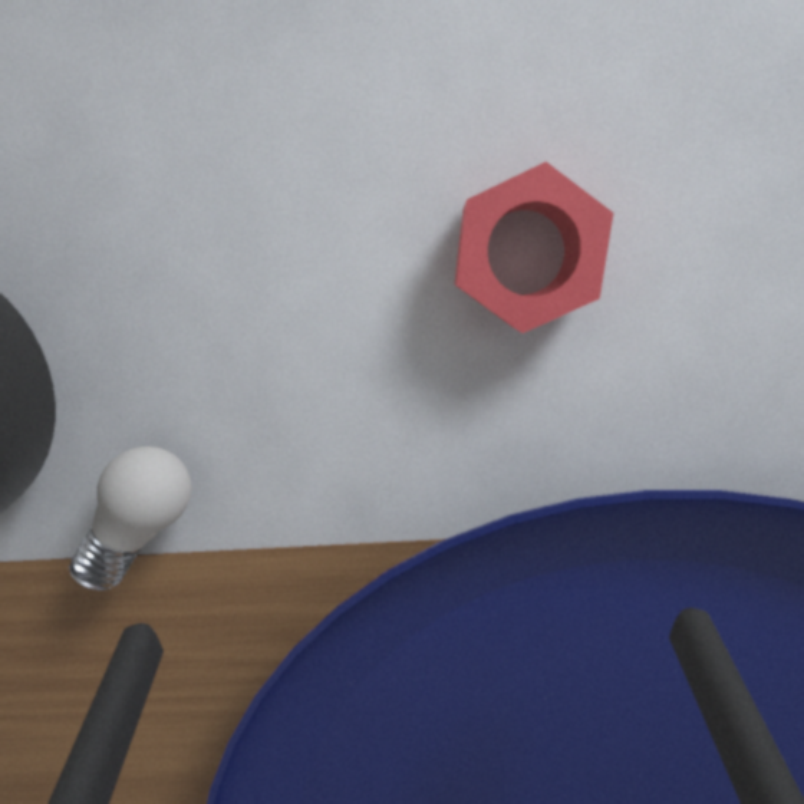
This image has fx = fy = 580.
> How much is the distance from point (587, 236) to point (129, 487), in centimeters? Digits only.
12
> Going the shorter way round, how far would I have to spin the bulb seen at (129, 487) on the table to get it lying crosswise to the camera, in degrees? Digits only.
56
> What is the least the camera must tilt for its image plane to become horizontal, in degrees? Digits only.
12
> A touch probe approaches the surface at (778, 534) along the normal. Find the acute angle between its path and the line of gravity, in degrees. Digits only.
25
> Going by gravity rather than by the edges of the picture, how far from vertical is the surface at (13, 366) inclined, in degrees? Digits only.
9
